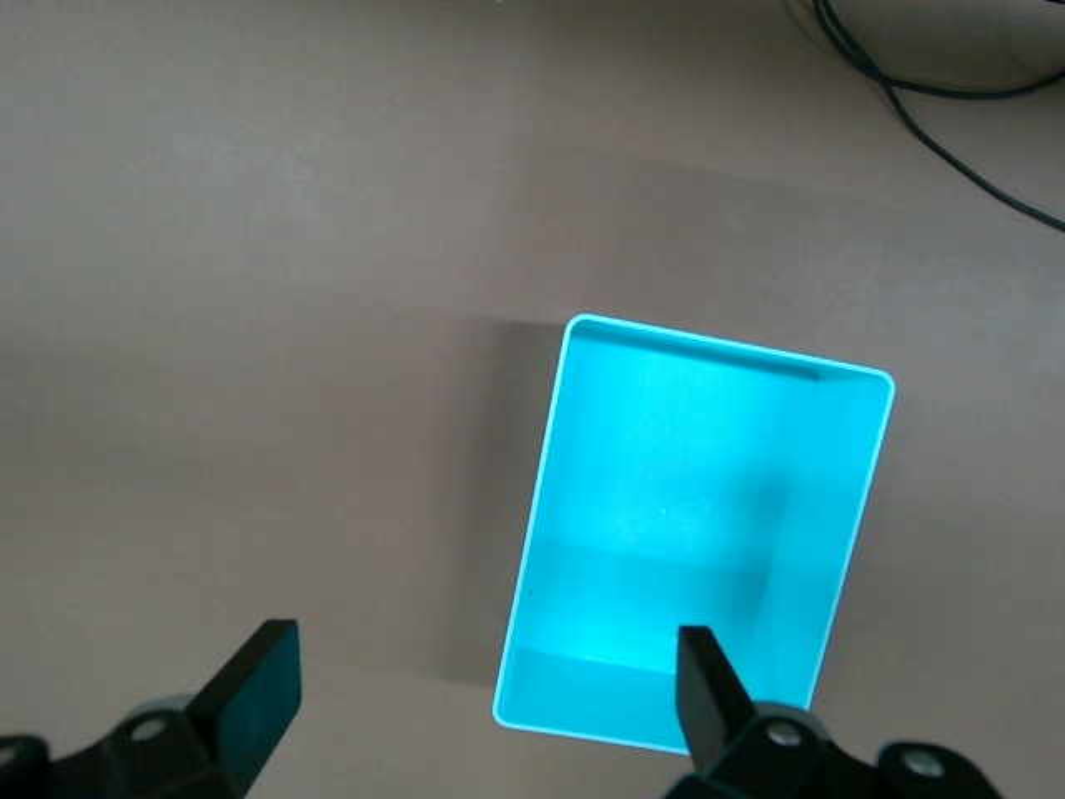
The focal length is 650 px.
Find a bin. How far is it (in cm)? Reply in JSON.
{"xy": [699, 551], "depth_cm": 58.1}
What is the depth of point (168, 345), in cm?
54.5
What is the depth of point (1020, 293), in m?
0.553
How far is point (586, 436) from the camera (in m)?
0.563
